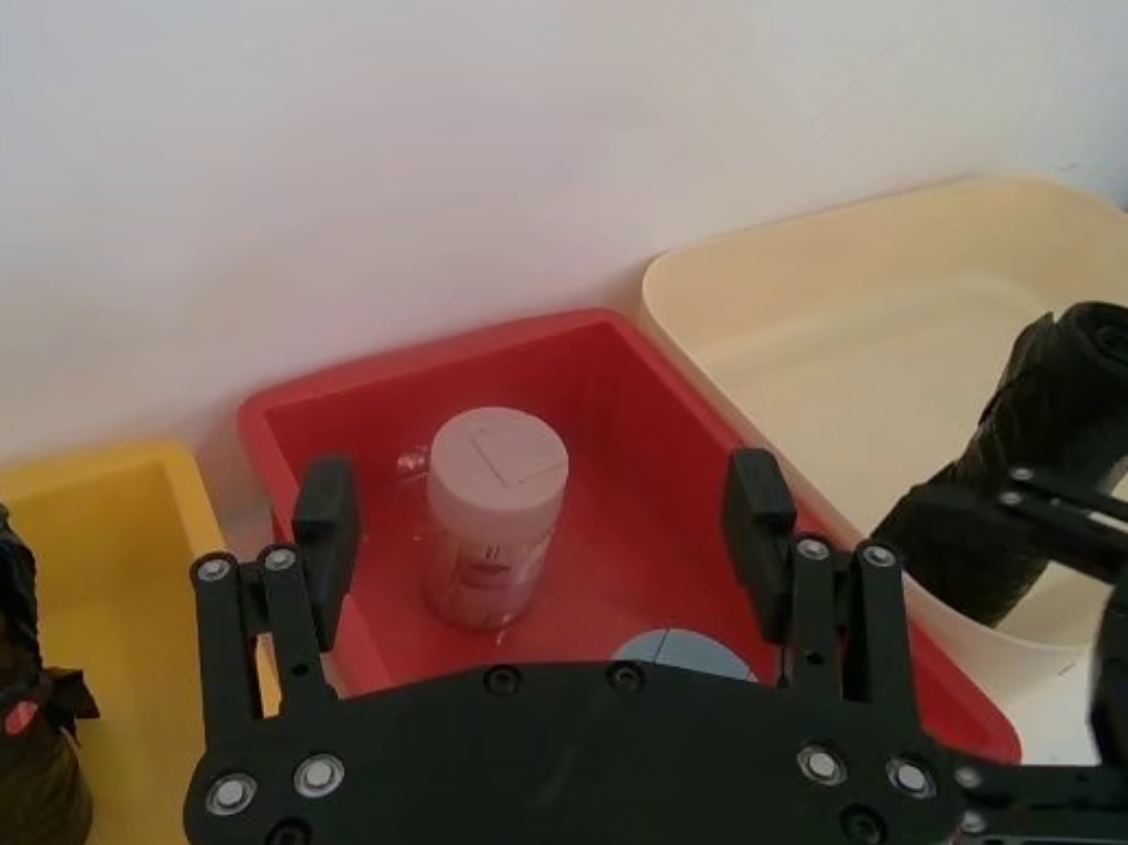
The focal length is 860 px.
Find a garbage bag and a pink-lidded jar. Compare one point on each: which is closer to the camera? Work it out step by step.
Garbage bag: at (1107, 373), depth ≈ 25.9 cm
Pink-lidded jar: at (497, 515), depth ≈ 29.5 cm
Depths: 25.9 < 29.5
Closer to the camera: garbage bag
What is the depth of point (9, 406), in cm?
29.1
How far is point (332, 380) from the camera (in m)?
0.35
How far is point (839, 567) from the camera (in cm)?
14.3
